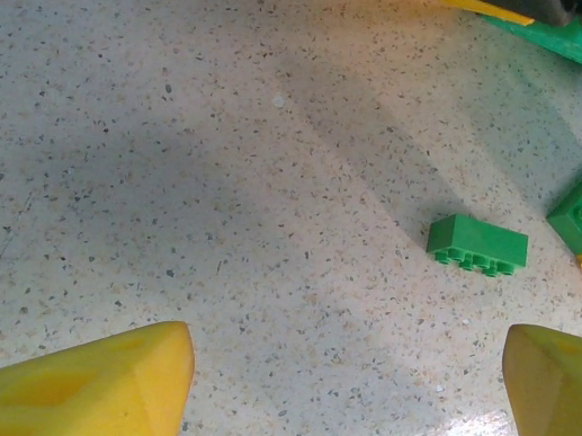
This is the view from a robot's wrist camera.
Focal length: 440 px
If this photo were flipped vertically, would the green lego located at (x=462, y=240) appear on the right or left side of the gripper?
Right.
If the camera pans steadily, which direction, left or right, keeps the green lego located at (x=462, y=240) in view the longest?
Right.
